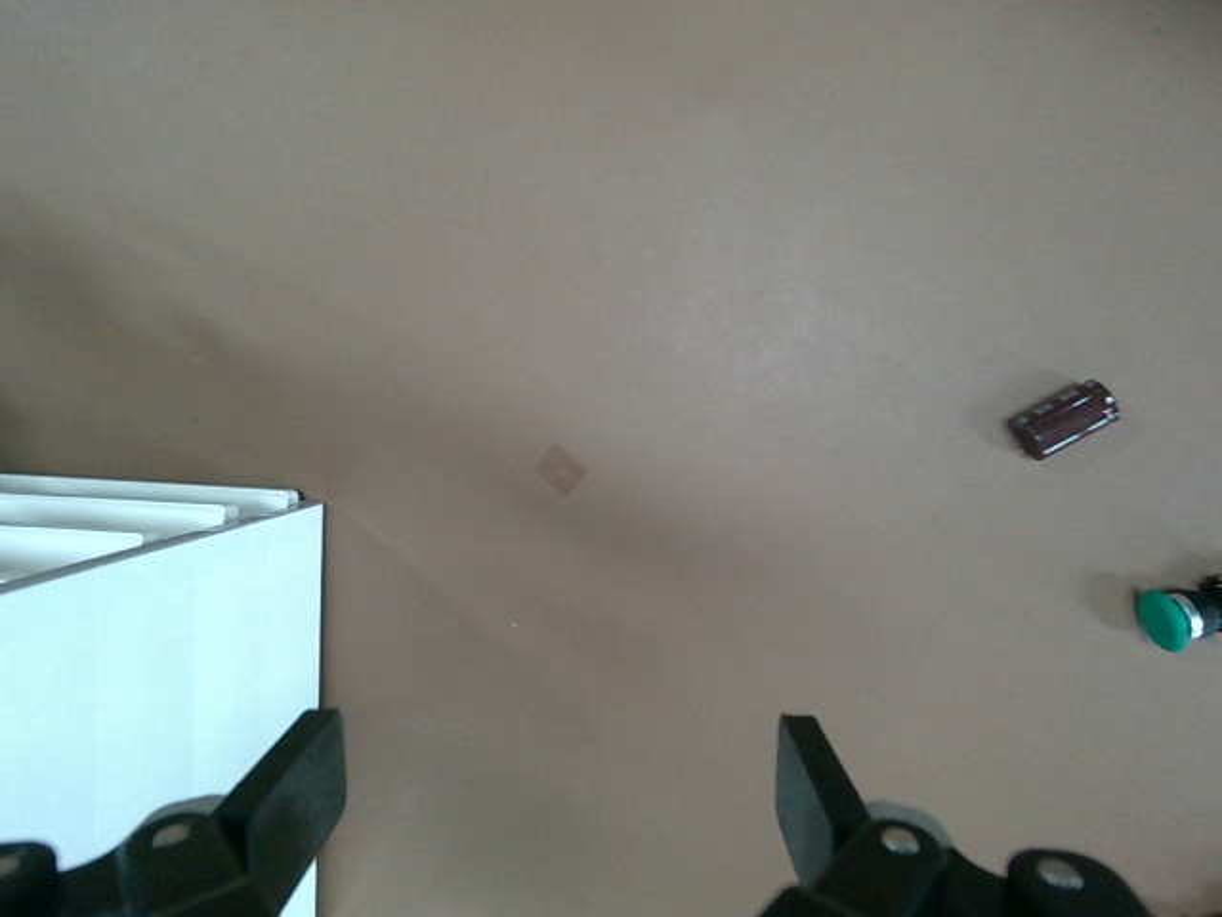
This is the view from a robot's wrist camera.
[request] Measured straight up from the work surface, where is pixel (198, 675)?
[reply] 14.4 centimeters
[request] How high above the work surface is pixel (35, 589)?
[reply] 24.4 centimeters
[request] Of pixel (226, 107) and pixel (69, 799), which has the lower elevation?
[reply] pixel (226, 107)
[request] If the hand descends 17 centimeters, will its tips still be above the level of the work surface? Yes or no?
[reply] yes
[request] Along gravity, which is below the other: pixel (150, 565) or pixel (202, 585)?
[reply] pixel (202, 585)
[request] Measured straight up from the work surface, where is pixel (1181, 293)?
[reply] 0.0 centimeters
